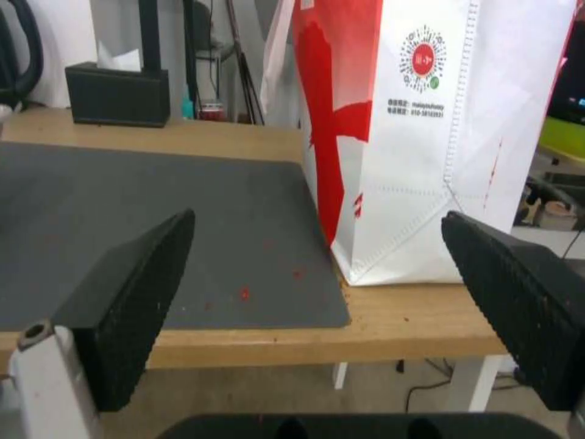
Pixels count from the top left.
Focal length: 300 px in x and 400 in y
* **camera range to the bag at 427,134:** 29 cm.
* **camera range to the spot at 144,242:** 9 cm.
* **depth reading for the spot at 350,387:** 125 cm.
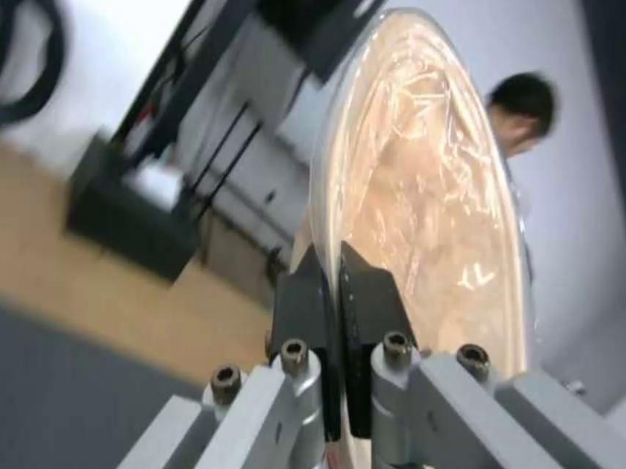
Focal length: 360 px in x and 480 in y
* **camera range to the bowl at 423,213:** 19 cm.
* **camera range to the spot at 476,425:** 7 cm.
* **depth reading for the spot at 251,191:** 288 cm.
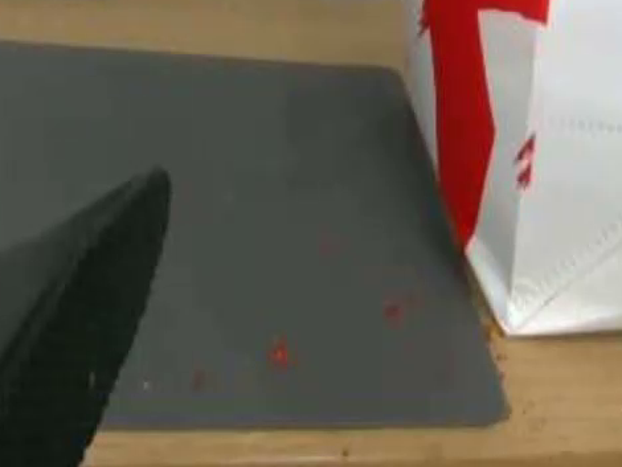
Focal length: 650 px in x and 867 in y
* **camera range to the spot at 593,199:** 30 cm.
* **camera range to the spot at 311,345:** 33 cm.
* **depth reading for the spot at 256,115:** 53 cm.
